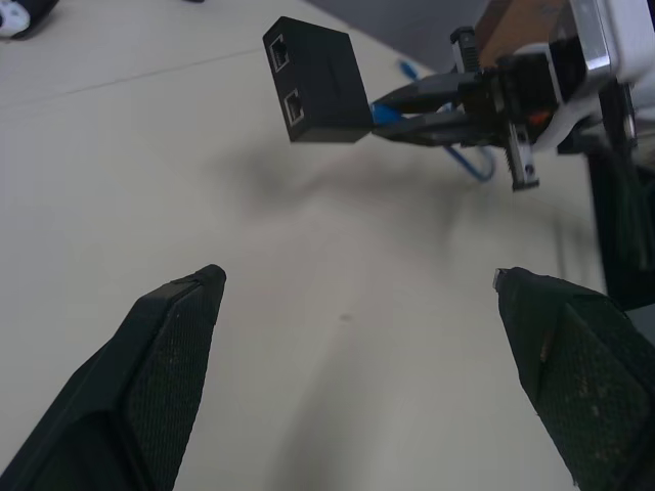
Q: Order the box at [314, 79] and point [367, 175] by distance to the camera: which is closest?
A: The box at [314, 79] is the nearer one.
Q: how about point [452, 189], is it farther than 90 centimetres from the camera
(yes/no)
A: no
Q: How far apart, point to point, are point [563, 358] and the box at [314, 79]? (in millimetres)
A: I get 168 millimetres.
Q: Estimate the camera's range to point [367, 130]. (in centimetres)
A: Its depth is about 21.6 centimetres.
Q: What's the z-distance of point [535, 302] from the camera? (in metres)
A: Around 0.082 metres.
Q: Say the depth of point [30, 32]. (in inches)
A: The camera is 11.5 inches from point [30, 32].
